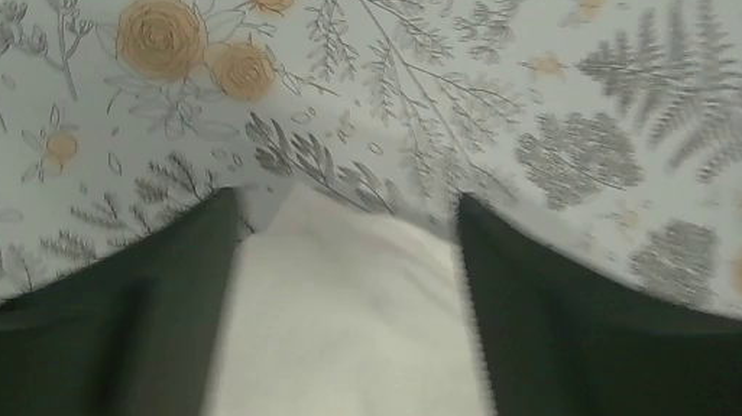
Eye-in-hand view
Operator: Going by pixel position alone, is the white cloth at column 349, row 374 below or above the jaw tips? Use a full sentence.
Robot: In the image, the white cloth at column 349, row 374 is below the jaw tips.
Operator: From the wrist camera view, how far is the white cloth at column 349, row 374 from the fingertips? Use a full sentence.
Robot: The distance from the fingertips to the white cloth at column 349, row 374 is 0.170 m.
